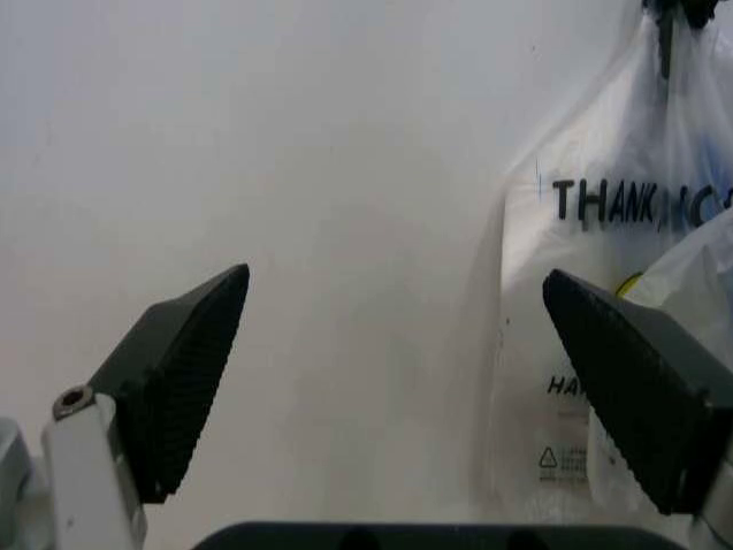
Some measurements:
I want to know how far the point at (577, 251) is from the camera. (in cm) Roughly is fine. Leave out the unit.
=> 36
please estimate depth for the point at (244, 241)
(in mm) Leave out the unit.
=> 389
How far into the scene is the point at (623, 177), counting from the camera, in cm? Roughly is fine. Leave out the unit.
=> 36
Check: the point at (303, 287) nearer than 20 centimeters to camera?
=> no
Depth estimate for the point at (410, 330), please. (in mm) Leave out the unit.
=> 417
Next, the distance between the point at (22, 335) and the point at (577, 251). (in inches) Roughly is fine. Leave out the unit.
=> 23
